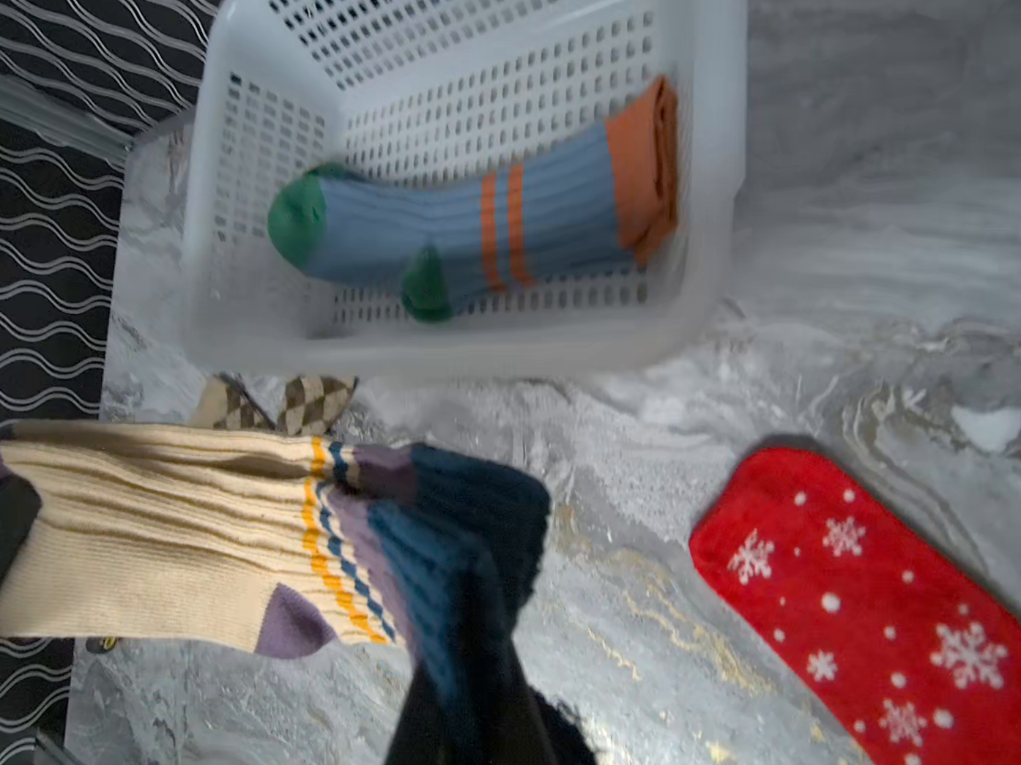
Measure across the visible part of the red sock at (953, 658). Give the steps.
Actual size ≈ 7.9 cm
Edge pixels: (866, 750), (1002, 607)
Apparent size = √((1002 − 866)² + (750 − 607)²) = 197 px
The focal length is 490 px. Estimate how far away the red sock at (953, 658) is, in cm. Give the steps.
Depth = focal length × actual size ÷ apparent size = 490 × 7.9 ÷ 197 = 19.6 cm
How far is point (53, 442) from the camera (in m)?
0.216
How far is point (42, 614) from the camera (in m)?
0.217
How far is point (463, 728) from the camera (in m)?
0.070
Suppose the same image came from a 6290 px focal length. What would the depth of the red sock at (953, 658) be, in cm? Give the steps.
Depth = focal length × actual size ÷ apparent size = 6290 × 7.9 ÷ 197 = 252.2 cm
